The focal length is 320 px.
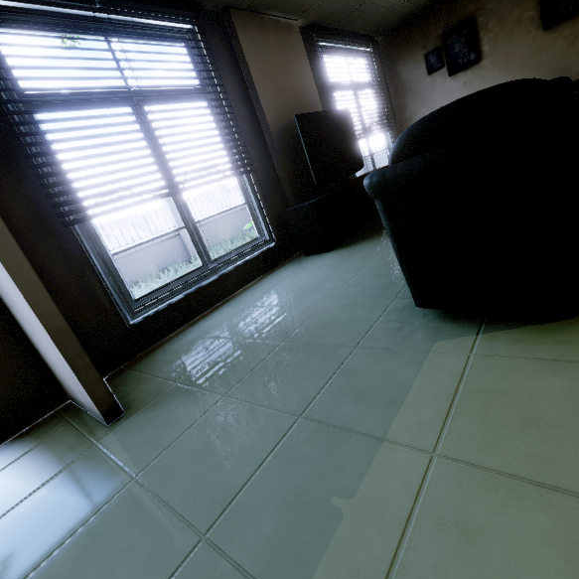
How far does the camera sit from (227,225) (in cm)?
1131

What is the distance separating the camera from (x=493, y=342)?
1276mm

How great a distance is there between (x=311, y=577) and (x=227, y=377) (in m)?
1.11

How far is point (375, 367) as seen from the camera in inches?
54.1

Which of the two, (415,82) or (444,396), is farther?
(415,82)

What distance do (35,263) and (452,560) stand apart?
269 centimetres

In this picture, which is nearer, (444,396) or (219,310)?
(444,396)

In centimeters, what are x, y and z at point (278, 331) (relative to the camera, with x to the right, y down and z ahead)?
(-8, 28, 210)

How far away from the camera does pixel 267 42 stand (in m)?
3.95

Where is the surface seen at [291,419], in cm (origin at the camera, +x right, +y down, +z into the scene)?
(1, 52, 125)

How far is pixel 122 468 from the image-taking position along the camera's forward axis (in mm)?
1317

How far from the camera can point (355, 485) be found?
2.95ft

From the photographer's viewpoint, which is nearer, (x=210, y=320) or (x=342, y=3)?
(x=210, y=320)

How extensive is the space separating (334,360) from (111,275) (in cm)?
194

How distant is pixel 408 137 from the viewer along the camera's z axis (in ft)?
4.23

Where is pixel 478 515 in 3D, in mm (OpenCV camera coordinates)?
(432, 521, 731)

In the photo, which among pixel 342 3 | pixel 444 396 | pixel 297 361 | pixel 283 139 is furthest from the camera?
pixel 342 3

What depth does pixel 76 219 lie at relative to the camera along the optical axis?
2.33 metres

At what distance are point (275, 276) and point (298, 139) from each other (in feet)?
6.57

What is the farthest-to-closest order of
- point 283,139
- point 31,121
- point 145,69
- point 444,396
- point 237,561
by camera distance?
point 283,139 > point 145,69 > point 31,121 > point 444,396 > point 237,561

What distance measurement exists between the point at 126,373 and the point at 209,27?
360cm

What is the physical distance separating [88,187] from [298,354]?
2.06 metres

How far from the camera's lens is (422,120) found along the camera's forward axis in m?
1.25
